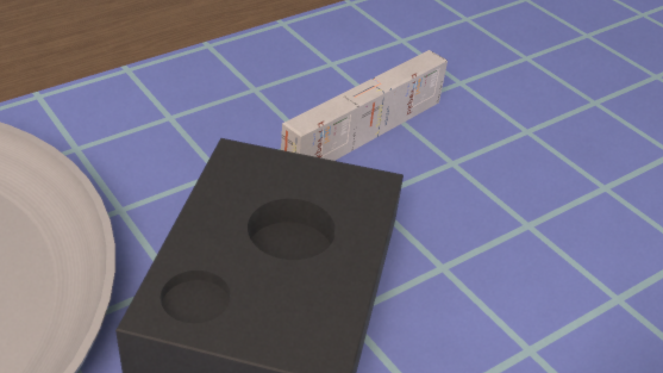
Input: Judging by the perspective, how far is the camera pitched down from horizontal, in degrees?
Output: 41°
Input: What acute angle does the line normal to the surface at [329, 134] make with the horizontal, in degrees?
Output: 0°
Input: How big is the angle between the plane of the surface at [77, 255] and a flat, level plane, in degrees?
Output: 27°
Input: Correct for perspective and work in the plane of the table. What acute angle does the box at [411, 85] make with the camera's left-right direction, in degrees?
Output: 44°
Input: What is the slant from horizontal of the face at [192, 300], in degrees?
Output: 0°
